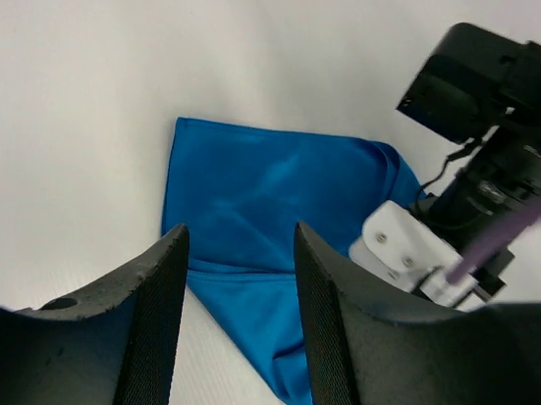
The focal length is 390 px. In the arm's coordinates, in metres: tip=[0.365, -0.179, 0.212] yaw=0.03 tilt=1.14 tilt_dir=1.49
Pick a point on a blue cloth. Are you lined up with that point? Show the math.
Blue cloth: pixel (242, 184)
Going straight down, the gripper lands at: (185, 258)
Offset right in the picture ≈ 0.050 m
Offset up in the picture ≈ 0.068 m
Picture right, in the arm's axes = (cos(yaw), sin(yaw)) = (cos(0.03), sin(0.03)) = (1.000, 0.030)
Picture up, in the arm's axes = (-sin(yaw), cos(yaw)) = (-0.030, 1.000)
Move = offset right * picture right + offset up * picture up = 0.050 * (1.000, 0.030) + 0.068 * (-0.030, 1.000) = (0.048, 0.070) m
Target = tip + move = (0.365, -0.179) + (0.048, 0.070) = (0.413, -0.109) m
Length of the move = sqrt(0.048^2 + 0.070^2) = 0.085 m
Lined up (within 0.02 m)? 0.085 >= 0.02, so no
